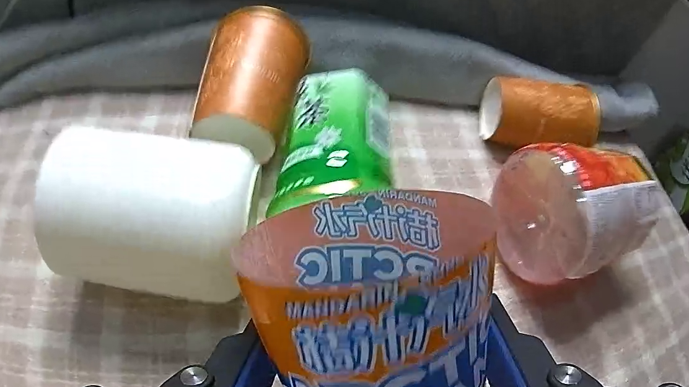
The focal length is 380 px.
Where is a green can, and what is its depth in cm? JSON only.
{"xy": [338, 130], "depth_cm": 18.3}
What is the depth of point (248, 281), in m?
0.076
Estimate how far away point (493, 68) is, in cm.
29.8
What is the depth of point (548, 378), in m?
0.076
